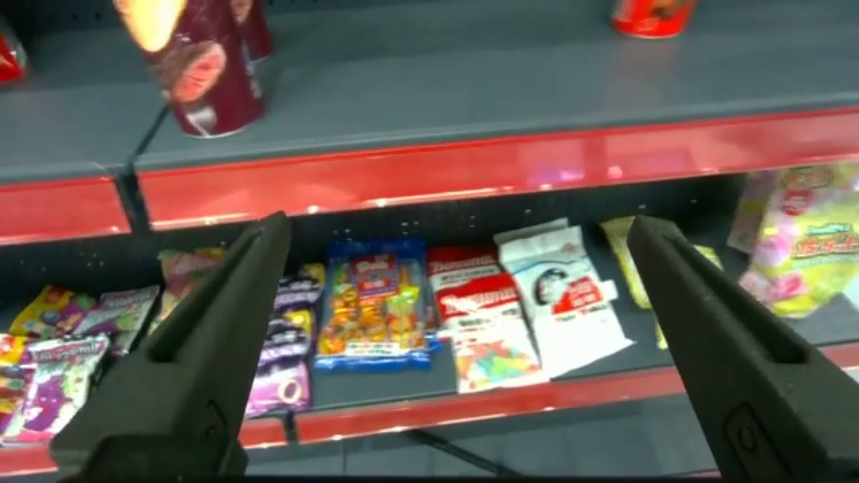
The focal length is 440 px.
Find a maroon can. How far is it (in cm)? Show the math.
Position in the image: (185, 34)
Endpoints: (155, 76), (240, 33)
Size in the image = √((240 - 155)² + (76 - 33)²) = 95 px
True size ≈ 6.3 cm
Distance = focal length · true size / size in the image = 440 · 6.3 / 95 = 29.2 cm
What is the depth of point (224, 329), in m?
0.087
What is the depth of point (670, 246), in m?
0.112
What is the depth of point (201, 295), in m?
0.092
